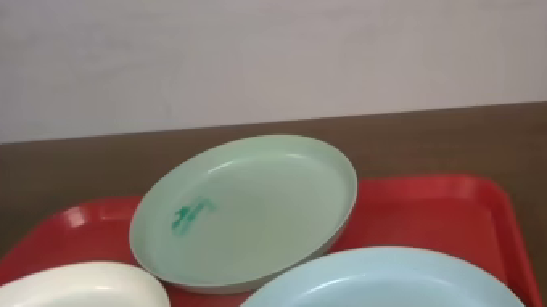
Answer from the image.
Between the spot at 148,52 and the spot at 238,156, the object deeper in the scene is the spot at 148,52.
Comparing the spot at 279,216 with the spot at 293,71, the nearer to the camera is the spot at 279,216.
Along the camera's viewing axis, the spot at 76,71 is 0.70 m out.
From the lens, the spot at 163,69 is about 0.66 m away.
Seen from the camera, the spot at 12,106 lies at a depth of 0.75 m.
